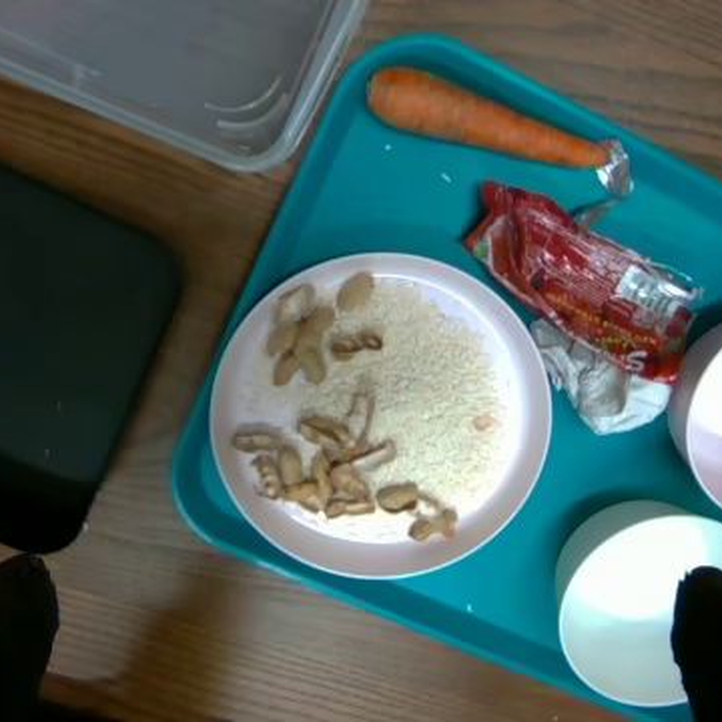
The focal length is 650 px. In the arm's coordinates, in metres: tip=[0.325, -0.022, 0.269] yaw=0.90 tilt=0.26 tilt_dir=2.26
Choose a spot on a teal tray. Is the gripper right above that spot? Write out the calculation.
Teal tray: at (380, 197)
Going straight down, the gripper lands at: (337, 326)
Gap right in the image ~ 0.023 m
Gap up in the image ~ 0.069 m
Image right, in the arm's axes = (cos(yaw), sin(yaw)) = (cos(0.90), sin(0.90)) = (0.622, 0.783)
Image up, in the arm's axes = (-sin(yaw), cos(yaw)) = (-0.783, 0.622)
Move = gap right * image right + gap up * image up = 0.023 * (0.622, 0.783) + 0.069 * (-0.783, 0.622) = (-0.040, 0.061) m
Goal = tip + move = (0.325, -0.022) + (-0.040, 0.061) = (0.285, 0.039) m
Length of the move = sqrt((-0.040)**2 + 0.061**2) = 0.073 m
Lined up (within 0.02 m)? 0.073 >= 0.02, so no
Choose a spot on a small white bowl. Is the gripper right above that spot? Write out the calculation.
Small white bowl: at (634, 550)
Going straight down, the gripper lands at: (337, 326)
Gap right in the image ~ 0.173 m
Gap up in the image ~ -0.127 m
Image right, in the arm's axes = (cos(yaw), sin(yaw)) = (cos(0.90), sin(0.90)) = (0.622, 0.783)
Image up, in the arm's axes = (-sin(yaw), cos(yaw)) = (-0.783, 0.622)
Move = gap right * image right + gap up * image up = 0.173 * (0.622, 0.783) + (-0.127) * (-0.783, 0.622) = (0.207, 0.056) m
Goal = tip + move = (0.325, -0.022) + (0.207, 0.056) = (0.532, 0.034) m
Length of the move = sqrt(0.207**2 + 0.056**2) = 0.214 m
Lined up (within 0.02 m)? 0.214 >= 0.02, so no
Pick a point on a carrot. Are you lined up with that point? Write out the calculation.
Carrot: at (420, 103)
Going straight down, the gripper lands at: (337, 326)
Gap right in the image ~ 0.040 m
Gap up in the image ~ 0.114 m
Image right, in the arm's axes = (cos(yaw), sin(yaw)) = (cos(0.90), sin(0.90)) = (0.622, 0.783)
Image up, in the arm's axes = (-sin(yaw), cos(yaw)) = (-0.783, 0.622)
Move = gap right * image right + gap up * image up = 0.040 * (0.622, 0.783) + 0.114 * (-0.783, 0.622) = (-0.064, 0.102) m
Goal = tip + move = (0.325, -0.022) + (-0.064, 0.102) = (0.261, 0.080) m
Length of the move = sqrt((-0.064)**2 + 0.102**2) = 0.120 m
Lined up (within 0.02 m)? 0.120 >= 0.02, so no
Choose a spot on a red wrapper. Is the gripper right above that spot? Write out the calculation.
Red wrapper: at (590, 283)
Going straight down, the gripper lands at: (337, 326)
Gap right in the image ~ 0.137 m
Gap up in the image ~ 0.026 m
Image right, in the arm's axes = (cos(yaw), sin(yaw)) = (cos(0.90), sin(0.90)) = (0.622, 0.783)
Image up, in the arm's axes = (-sin(yaw), cos(yaw)) = (-0.783, 0.622)
Move = gap right * image right + gap up * image up = 0.137 * (0.622, 0.783) + 0.026 * (-0.783, 0.622) = (0.065, 0.123) m
Goal = tip + move = (0.325, -0.022) + (0.065, 0.123) = (0.390, 0.101) m
Length of the move = sqrt(0.065**2 + 0.123**2) = 0.139 m
Lined up (within 0.02 m)? 0.139 >= 0.02, so no
